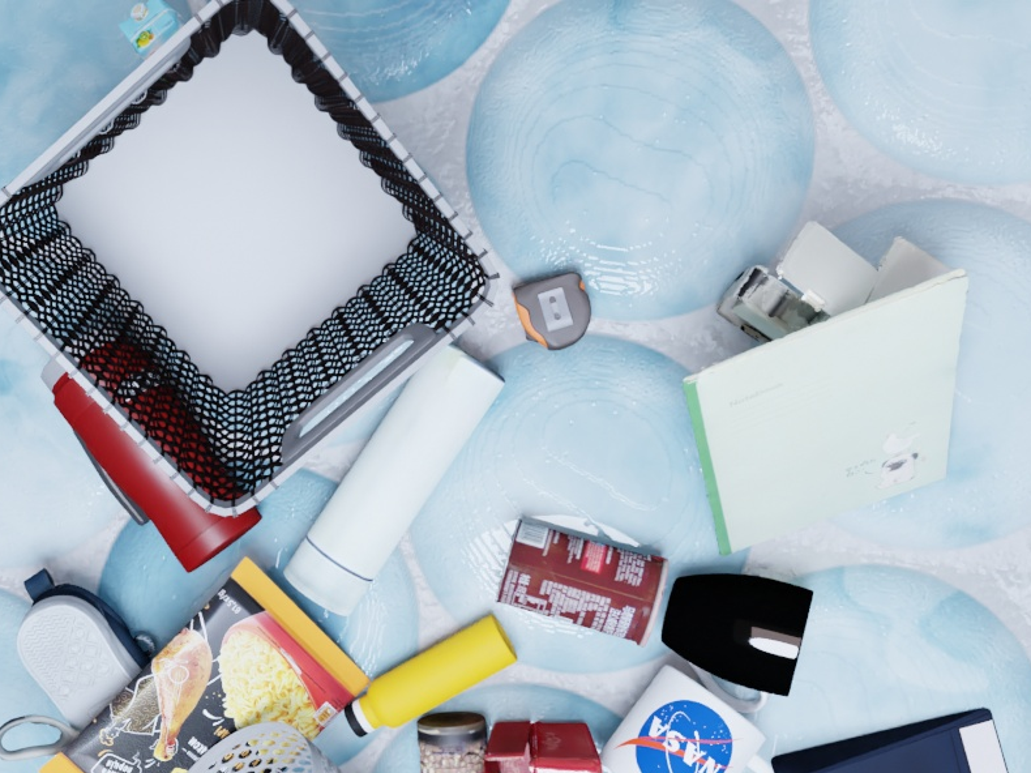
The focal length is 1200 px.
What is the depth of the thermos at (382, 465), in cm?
95.4
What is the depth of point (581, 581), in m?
0.898
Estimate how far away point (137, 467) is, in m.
0.938
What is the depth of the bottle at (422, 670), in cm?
96.6
